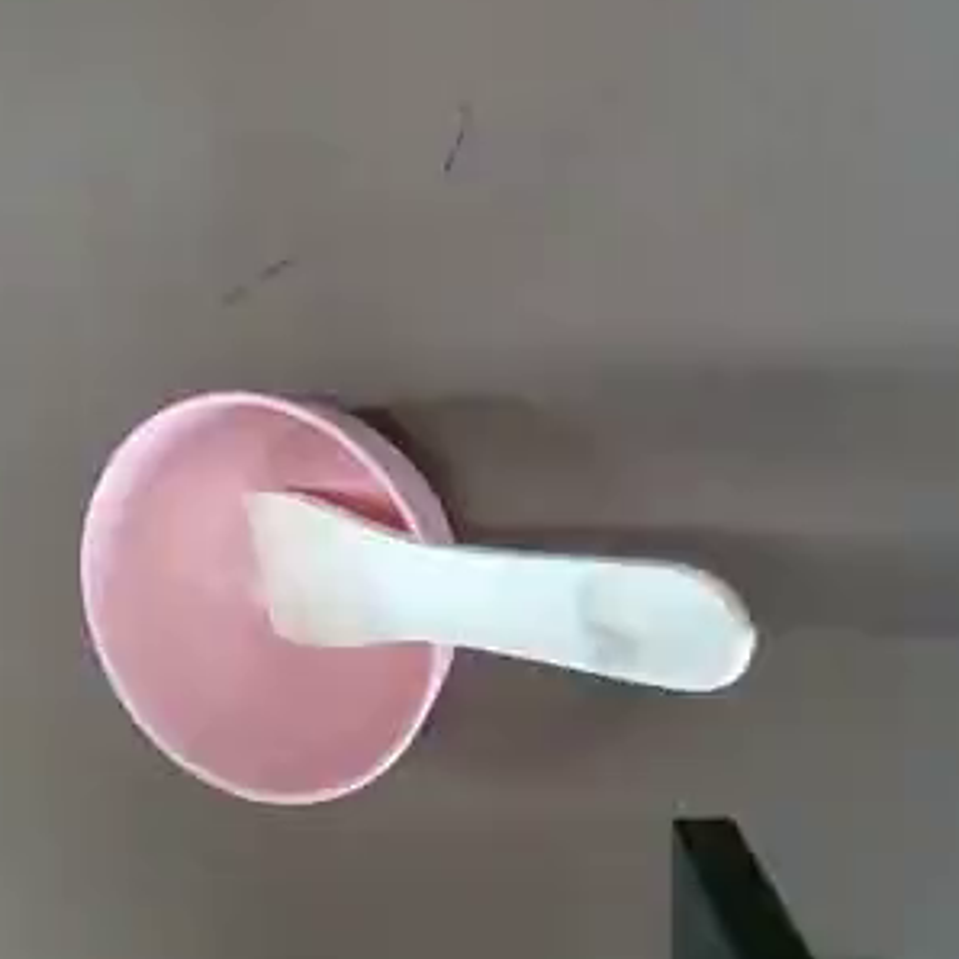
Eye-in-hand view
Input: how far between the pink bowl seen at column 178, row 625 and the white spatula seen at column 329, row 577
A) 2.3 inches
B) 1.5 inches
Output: A)
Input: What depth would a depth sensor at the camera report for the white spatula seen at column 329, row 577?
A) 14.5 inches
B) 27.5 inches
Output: A)
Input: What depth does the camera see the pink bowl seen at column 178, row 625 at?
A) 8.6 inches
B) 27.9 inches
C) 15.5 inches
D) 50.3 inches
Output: C)
